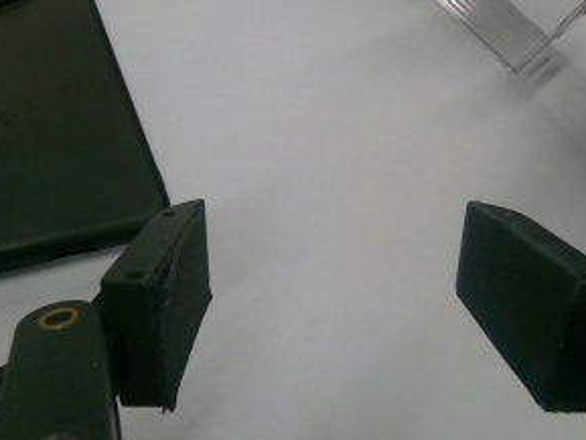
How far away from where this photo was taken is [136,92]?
0.642 ft

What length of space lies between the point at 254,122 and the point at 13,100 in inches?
3.93

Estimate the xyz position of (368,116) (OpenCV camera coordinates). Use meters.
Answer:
(0.042, -0.058, 0.246)

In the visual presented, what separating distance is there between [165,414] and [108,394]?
97 millimetres

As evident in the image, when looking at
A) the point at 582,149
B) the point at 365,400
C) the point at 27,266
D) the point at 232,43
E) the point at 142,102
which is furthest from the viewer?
the point at 582,149

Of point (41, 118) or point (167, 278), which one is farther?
point (41, 118)

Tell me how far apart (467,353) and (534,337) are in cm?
12.6

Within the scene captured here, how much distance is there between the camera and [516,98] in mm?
318

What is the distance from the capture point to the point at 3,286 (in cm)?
13.9

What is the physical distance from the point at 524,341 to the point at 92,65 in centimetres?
18.3

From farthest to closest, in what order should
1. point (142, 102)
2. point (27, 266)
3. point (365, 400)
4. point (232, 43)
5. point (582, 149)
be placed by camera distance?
point (582, 149) > point (232, 43) > point (142, 102) > point (365, 400) > point (27, 266)

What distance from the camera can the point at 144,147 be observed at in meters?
0.173

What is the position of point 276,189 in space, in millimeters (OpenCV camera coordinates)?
(-7, -14, 199)

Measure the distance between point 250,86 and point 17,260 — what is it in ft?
0.443

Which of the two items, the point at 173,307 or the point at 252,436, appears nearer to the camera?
the point at 173,307

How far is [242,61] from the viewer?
230 mm

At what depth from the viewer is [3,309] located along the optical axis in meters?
0.136

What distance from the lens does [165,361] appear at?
0.073m

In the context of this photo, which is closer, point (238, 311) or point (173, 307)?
point (173, 307)

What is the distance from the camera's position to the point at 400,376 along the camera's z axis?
177 mm

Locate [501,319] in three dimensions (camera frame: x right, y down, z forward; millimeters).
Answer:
(43, 20, 90)

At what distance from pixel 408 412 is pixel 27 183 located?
6.44 inches

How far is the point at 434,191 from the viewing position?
0.238 metres
